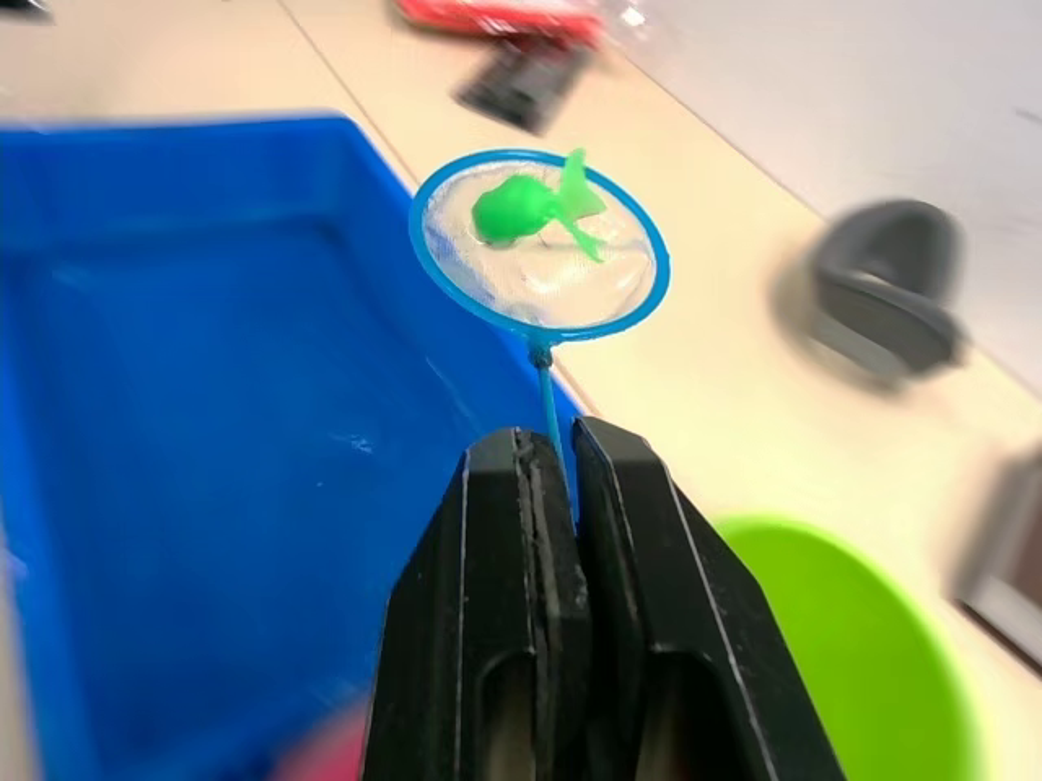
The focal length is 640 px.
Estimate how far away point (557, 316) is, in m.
0.16
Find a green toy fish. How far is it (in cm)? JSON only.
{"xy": [515, 210], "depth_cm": 17.3}
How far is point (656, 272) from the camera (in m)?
0.18
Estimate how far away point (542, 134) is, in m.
0.54
